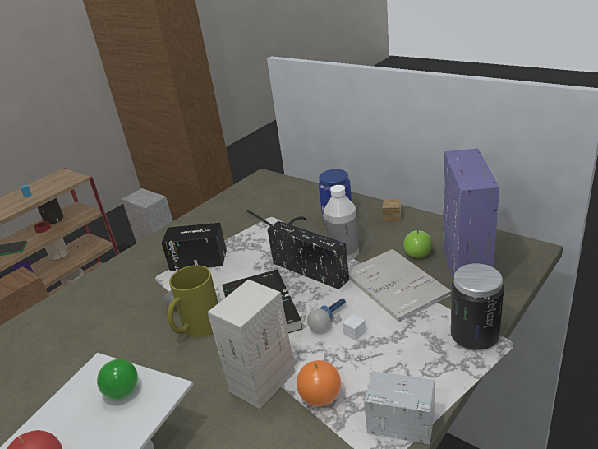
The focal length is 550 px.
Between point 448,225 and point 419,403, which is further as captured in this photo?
point 448,225

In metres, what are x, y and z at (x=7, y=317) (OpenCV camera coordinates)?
(-0.971, 0.308, 1.861)

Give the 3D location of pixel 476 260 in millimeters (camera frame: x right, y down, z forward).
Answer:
(332, 67, 1027)

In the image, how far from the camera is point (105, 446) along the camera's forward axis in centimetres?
74.2

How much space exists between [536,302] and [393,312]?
0.564 m

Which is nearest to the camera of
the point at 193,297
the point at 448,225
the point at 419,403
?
the point at 419,403

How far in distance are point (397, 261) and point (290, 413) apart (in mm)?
424

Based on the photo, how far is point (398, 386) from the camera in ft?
2.627

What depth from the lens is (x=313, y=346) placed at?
3.264ft

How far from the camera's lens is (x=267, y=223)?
137.7 cm

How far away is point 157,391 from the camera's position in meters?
0.813

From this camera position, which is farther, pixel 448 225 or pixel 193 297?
pixel 448 225

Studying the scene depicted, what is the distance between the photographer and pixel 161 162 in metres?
2.635

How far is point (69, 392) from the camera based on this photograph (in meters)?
0.834

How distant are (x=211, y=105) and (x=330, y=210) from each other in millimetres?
1470

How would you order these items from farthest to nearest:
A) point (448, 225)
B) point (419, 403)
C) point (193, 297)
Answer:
point (448, 225), point (193, 297), point (419, 403)

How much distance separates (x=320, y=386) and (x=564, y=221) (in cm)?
74.2

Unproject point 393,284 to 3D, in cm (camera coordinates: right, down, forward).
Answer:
(18.7, 12.0, 109.9)

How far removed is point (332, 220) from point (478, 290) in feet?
1.234

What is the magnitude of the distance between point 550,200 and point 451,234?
32.1 cm

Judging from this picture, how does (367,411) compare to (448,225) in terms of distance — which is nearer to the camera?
(367,411)

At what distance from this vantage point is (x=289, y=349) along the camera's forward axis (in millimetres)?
915

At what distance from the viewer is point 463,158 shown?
105.5 centimetres
